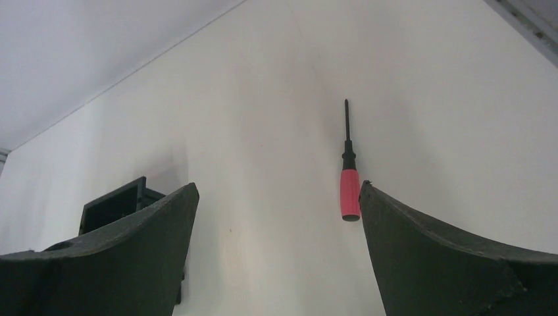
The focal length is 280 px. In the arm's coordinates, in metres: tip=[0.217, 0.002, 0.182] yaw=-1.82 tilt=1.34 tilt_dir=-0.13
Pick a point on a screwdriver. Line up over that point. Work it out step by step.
Screwdriver: at (349, 174)
Spot straight below the gripper: (351, 236)
Offset right in the image ≈ 0.007 m
Offset up in the image ≈ 0.062 m
Image right, in the arm's axes = (cos(yaw), sin(yaw)) = (cos(-1.82), sin(-1.82)) = (-0.247, -0.969)
Image up, in the arm's axes = (-sin(yaw), cos(yaw)) = (0.969, -0.247)
Move = offset right * image right + offset up * image up = 0.007 * (-0.247, -0.969) + 0.062 * (0.969, -0.247) = (0.058, -0.022) m
New position = tip + move = (0.217, 0.002) + (0.058, -0.022) = (0.275, -0.020) m
Distance to move = sqrt(0.058^2 + (-0.022)^2) = 0.062 m
Lined up before the move (within 0.02 m)? 0.062 >= 0.02, so no
